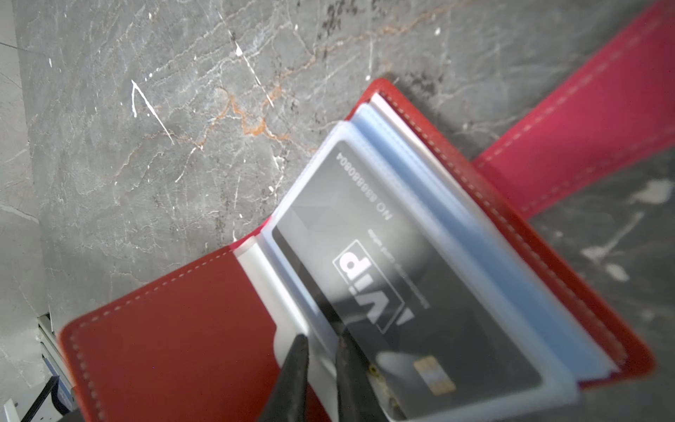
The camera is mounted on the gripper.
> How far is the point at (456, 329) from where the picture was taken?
approximately 7 cm
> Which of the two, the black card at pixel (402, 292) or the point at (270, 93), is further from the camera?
the point at (270, 93)
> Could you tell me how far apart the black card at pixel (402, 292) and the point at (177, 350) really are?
approximately 8 cm
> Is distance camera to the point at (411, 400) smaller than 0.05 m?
no
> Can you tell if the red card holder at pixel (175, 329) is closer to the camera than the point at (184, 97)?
yes
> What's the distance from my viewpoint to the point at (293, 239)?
approximately 10 cm
